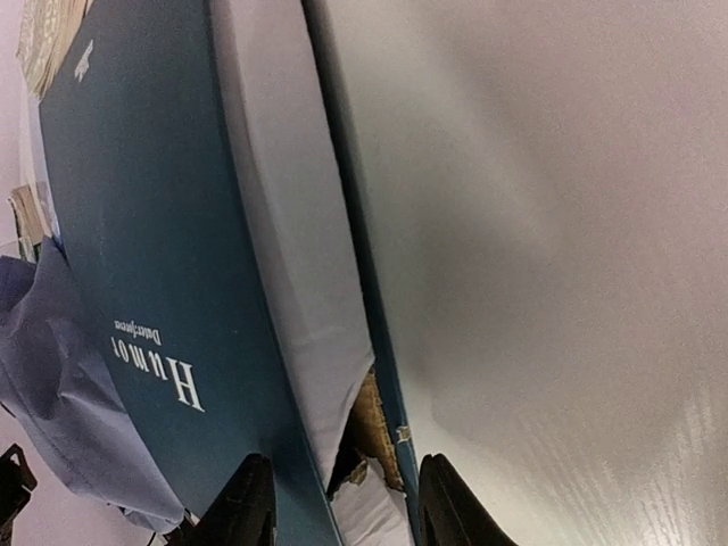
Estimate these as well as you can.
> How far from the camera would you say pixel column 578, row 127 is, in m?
about 0.060 m
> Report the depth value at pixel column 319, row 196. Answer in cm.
about 8.4 cm
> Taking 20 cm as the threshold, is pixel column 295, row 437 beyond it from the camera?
no
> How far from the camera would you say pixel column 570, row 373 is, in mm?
about 75 mm
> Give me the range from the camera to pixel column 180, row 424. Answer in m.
about 0.133 m
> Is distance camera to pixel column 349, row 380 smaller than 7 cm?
no
